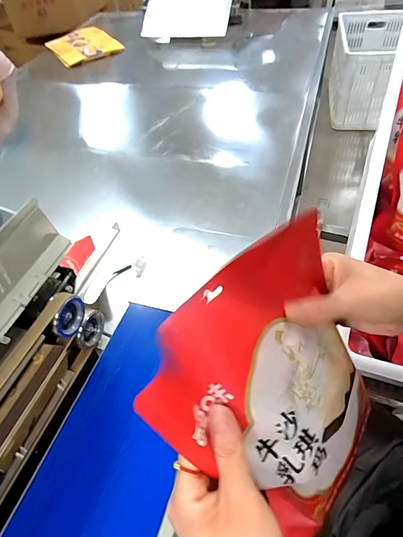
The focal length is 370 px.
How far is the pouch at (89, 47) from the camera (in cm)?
159.1
